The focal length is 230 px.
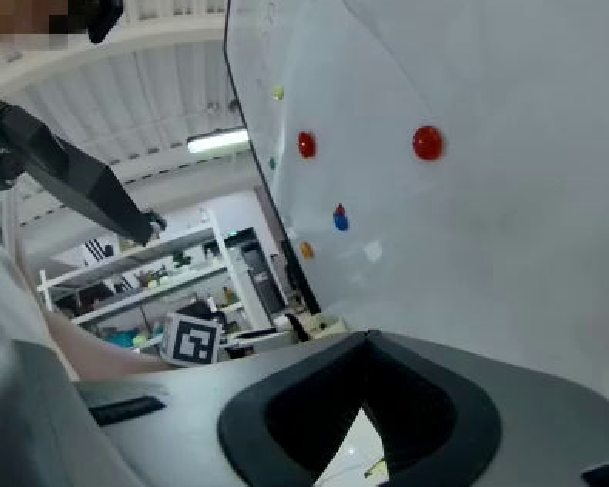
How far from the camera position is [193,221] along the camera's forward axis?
10.466 ft

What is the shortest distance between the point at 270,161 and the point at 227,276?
2356mm

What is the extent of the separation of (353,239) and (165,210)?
3.358m

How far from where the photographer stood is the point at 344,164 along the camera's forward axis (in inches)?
7.77

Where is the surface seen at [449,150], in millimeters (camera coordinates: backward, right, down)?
(-98, 73, -48)

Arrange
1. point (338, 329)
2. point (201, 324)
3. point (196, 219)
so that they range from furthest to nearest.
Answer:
point (196, 219), point (338, 329), point (201, 324)

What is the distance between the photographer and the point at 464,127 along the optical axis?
0.277 feet

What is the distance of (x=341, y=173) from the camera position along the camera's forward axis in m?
0.208

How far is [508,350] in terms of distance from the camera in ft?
0.343

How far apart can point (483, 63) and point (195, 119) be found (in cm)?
272.4

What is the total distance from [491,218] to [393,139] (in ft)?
0.257

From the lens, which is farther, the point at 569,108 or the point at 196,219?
the point at 196,219

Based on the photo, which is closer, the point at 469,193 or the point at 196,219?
the point at 469,193

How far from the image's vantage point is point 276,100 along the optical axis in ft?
0.985

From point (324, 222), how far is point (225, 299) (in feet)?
8.211

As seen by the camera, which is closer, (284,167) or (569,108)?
(569,108)

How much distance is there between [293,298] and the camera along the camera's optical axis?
22.552 feet

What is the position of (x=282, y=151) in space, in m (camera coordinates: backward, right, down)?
(-0.337, -0.036, -0.134)

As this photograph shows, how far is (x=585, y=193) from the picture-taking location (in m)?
0.045

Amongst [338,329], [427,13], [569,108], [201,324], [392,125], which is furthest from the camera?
[338,329]

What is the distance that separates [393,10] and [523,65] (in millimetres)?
86

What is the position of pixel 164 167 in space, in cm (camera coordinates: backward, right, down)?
(-254.7, -163.5, -80.6)

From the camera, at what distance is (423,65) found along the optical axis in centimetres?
9.0
